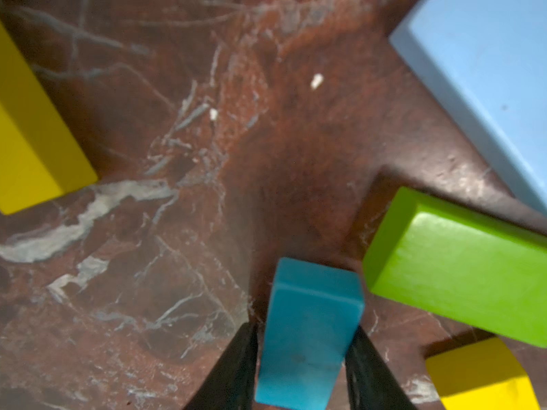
Query: need to line the fingers up with the green block seen at (449, 261), which way, left or right? Format: JSON
Result: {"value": "right"}
Query: Is the yellow block seen at (32, 165) less than 7 cm away from the gripper tips or not? Format: JSON
Result: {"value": false}
Query: Along the gripper frame's vertical axis, how far is the green block seen at (449, 261) from where the gripper points? Answer in centimeters. Format: JSON Count up as positive.
Result: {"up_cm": 4.7}
Query: Guess how far the green block seen at (449, 261) is from the lens. Answer in centimeters. Format: JSON
Result: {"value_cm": 6.2}
